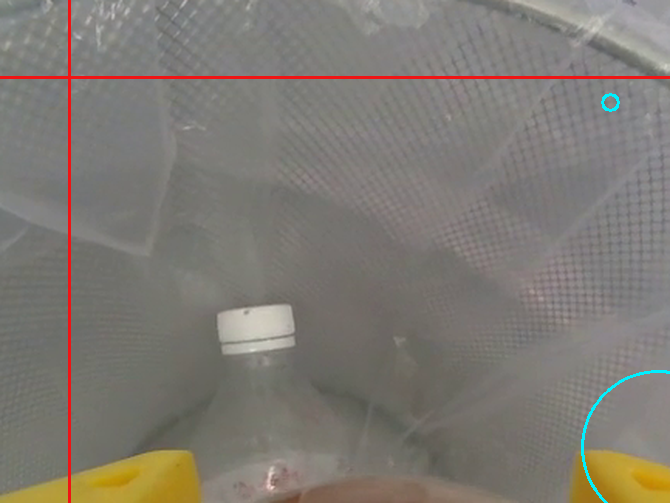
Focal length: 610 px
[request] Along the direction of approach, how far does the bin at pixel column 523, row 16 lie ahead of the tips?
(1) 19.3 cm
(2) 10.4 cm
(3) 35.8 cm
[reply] 2
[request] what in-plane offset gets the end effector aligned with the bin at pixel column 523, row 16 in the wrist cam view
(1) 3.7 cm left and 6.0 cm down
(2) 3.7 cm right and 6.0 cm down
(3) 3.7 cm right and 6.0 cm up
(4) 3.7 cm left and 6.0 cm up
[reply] 3
